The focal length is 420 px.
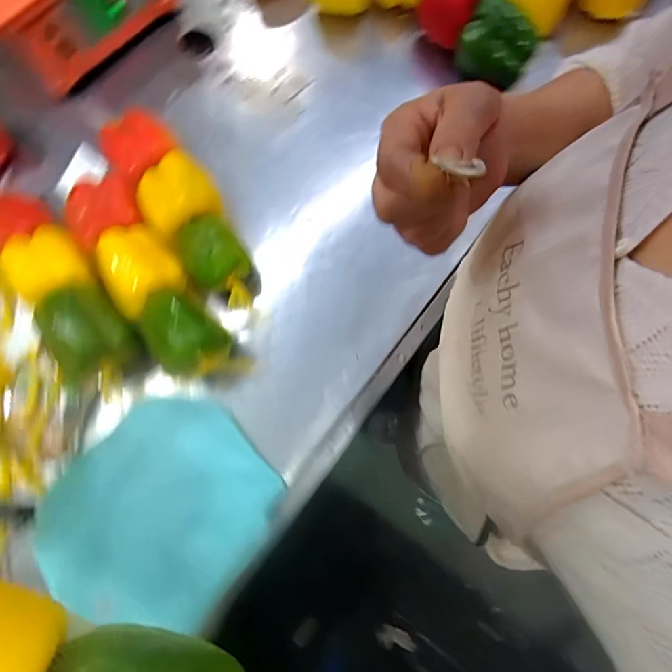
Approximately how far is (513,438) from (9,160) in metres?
0.759

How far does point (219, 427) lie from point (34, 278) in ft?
0.930

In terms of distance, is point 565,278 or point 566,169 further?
point 566,169

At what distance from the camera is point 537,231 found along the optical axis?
257 mm

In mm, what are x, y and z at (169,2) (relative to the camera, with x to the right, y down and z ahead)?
(-251, -506, 653)

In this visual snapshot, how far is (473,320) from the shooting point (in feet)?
0.960

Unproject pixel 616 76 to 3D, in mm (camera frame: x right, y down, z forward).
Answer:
(216, -199, 315)

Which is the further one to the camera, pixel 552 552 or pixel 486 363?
pixel 486 363

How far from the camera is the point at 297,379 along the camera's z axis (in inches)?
21.94

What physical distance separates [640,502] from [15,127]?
0.801 meters

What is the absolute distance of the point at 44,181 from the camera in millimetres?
621

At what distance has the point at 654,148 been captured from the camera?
21.1 cm

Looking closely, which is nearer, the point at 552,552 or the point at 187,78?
the point at 552,552

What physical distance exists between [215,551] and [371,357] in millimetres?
291

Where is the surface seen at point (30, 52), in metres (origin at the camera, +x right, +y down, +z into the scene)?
(-0.415, -0.386, 0.594)

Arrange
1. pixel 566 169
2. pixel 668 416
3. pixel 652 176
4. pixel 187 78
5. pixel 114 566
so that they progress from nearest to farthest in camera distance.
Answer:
pixel 668 416 → pixel 652 176 → pixel 566 169 → pixel 114 566 → pixel 187 78

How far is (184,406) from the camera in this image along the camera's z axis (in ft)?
1.746

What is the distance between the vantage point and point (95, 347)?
50.0cm

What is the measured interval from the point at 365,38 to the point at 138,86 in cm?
36.0

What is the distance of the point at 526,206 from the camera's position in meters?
0.276

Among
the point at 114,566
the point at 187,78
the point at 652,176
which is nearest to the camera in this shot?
the point at 652,176

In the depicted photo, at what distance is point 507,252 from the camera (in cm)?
27.8

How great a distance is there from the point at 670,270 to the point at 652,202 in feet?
0.133
